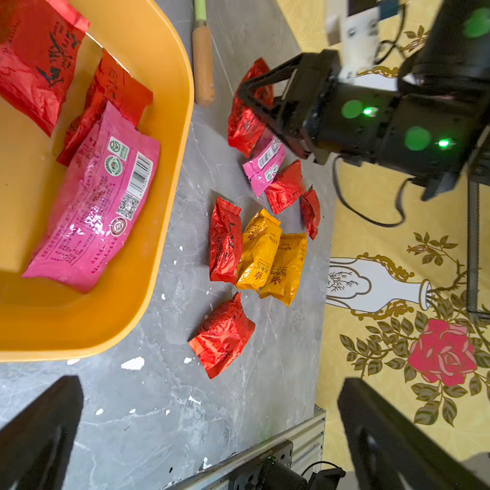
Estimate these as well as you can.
Check whether the red tea bag @ (226, 221) sits less than 400 mm away from the jaw tips. (Y/N)
=> Y
Identify whether the pink tea bag @ (96, 210) is left or right of the gripper in the image.
=> Left for the pink tea bag @ (96, 210).
To aim the TCP right at the pink tea bag @ (96, 210), is that up or down in the image?
=> Nudge it up.
How far is the red sachet @ (20, 62) displaced vertically from the end effector's aim, in the end effector frame?
=> Around 103 mm up, I think.
